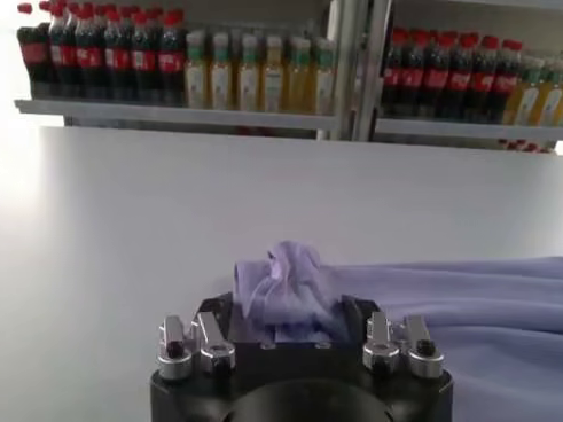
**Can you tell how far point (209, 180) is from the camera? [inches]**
16.6

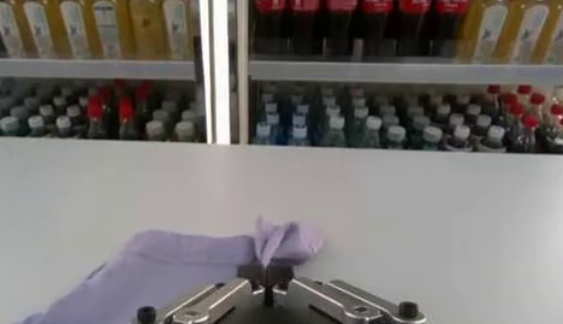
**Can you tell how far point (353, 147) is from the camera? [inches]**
36.6

